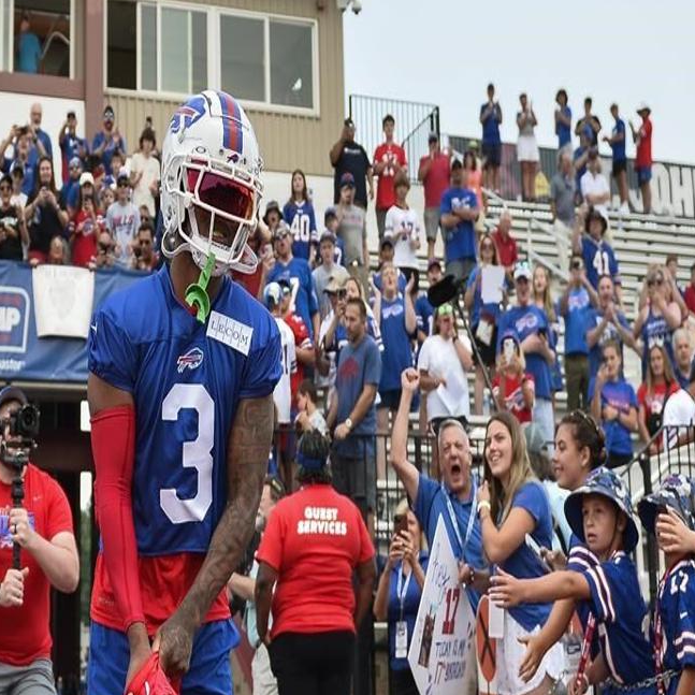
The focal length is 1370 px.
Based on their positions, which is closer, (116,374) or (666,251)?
(116,374)

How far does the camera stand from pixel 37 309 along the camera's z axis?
13173 mm

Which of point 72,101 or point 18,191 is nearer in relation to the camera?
point 18,191

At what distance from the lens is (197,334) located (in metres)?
3.83

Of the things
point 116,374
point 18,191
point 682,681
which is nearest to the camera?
point 116,374

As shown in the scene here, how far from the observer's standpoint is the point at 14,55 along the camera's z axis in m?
23.6

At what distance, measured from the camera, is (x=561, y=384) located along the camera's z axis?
51.6 ft

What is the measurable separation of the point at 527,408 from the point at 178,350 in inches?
357

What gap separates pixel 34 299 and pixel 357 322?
145 inches

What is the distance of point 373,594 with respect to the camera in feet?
28.3

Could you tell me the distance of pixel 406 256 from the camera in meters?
17.4

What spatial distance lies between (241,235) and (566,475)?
3582 mm

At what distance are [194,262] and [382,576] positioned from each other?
5173mm

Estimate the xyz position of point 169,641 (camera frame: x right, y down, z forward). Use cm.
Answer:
(-47, 77, 358)

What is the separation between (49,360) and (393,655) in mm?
6017

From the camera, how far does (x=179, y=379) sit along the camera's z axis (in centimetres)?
379

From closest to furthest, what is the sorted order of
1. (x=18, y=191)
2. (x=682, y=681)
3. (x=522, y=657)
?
(x=682, y=681) → (x=522, y=657) → (x=18, y=191)

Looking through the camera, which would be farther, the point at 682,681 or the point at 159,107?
the point at 159,107

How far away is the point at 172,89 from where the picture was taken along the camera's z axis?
81.4ft

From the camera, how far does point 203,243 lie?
3.81 m

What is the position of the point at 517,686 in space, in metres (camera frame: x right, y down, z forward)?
(0.87, 1.74, 7.00)

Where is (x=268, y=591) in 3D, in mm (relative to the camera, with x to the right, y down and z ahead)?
(-454, 1393, 7824)

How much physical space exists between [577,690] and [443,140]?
75.1ft
